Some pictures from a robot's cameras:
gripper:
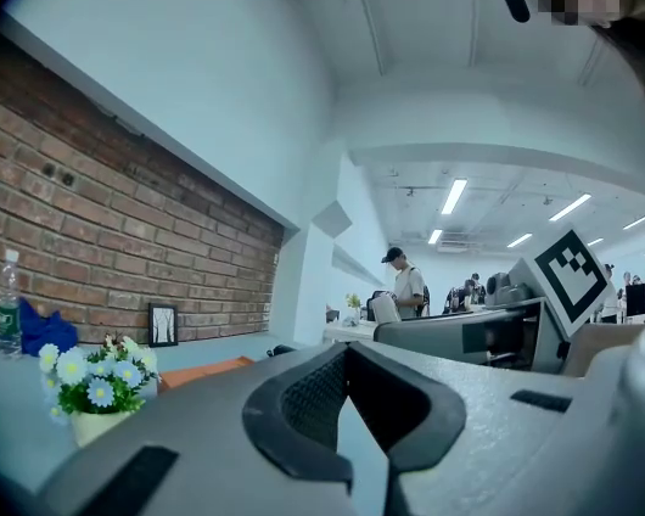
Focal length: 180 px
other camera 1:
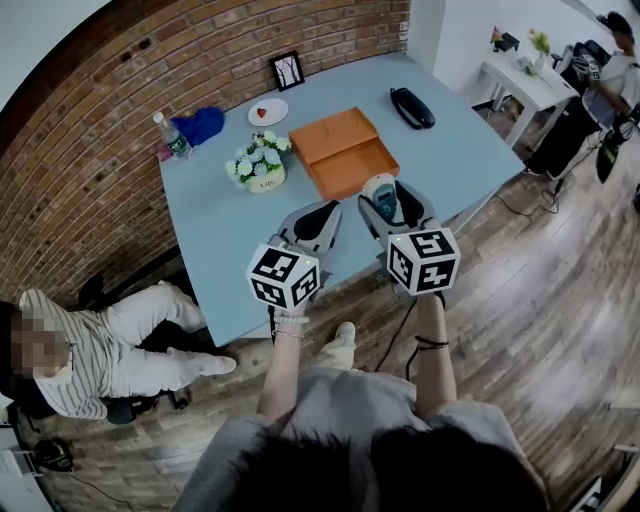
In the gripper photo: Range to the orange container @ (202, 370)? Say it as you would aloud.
Thirty-six centimetres

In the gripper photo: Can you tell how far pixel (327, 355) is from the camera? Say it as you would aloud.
Nine centimetres

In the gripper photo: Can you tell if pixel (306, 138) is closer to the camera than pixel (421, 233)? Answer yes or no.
Yes

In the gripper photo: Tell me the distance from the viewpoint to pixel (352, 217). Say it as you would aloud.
One hundred forty-two centimetres

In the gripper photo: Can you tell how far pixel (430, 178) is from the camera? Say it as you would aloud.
Two hundred sixty-nine centimetres

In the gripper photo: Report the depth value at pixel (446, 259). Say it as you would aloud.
Four hundred forty-four centimetres

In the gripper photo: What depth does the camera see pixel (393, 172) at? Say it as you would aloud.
Two hundred seventy-three centimetres

